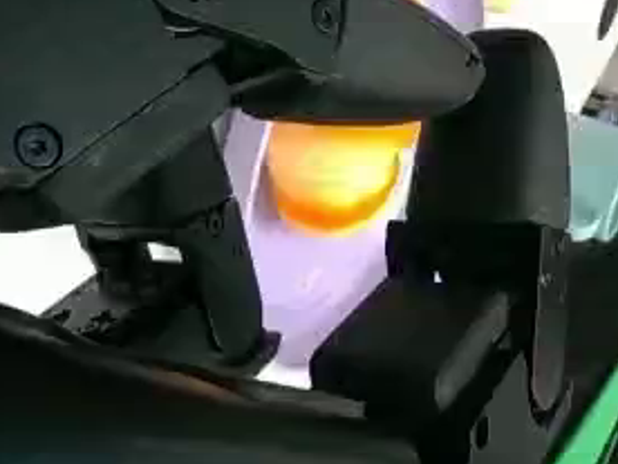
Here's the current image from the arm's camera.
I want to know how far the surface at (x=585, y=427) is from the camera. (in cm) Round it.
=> 102cm
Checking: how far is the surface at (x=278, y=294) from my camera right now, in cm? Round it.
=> 37cm
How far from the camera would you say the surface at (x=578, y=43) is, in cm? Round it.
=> 70cm
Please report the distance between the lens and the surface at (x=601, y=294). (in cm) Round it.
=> 109cm
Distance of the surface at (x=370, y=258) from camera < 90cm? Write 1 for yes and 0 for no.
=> 1
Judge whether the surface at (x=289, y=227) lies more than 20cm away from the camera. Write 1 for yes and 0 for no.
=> 1
